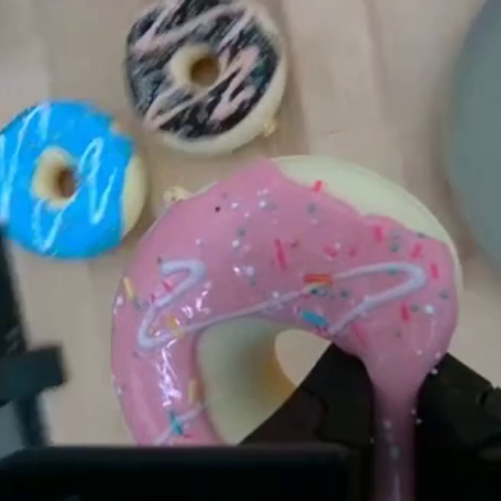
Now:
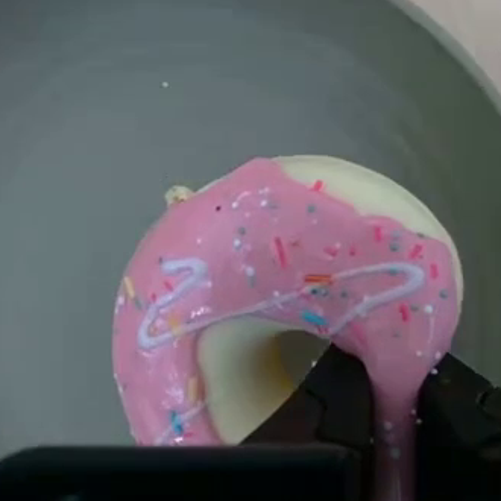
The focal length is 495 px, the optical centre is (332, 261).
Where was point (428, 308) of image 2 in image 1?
moved
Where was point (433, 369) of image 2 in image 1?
on the gripper
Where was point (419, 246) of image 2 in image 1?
moved
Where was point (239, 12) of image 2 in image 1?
out of view
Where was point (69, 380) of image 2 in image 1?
out of view
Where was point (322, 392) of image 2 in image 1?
on the gripper
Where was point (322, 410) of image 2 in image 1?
on the gripper
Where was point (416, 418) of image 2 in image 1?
on the gripper
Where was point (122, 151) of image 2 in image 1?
out of view
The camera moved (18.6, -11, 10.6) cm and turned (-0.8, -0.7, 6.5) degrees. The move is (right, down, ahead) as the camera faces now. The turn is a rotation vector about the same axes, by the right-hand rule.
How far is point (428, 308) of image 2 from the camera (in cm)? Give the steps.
Match in image 1: it moved, so can't triangulate
Estimated depth ≈ 8.9 cm
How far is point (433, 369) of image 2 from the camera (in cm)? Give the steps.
Match in image 1: it moves with the camera, so can't triangulate
Estimated depth ≈ 8.0 cm
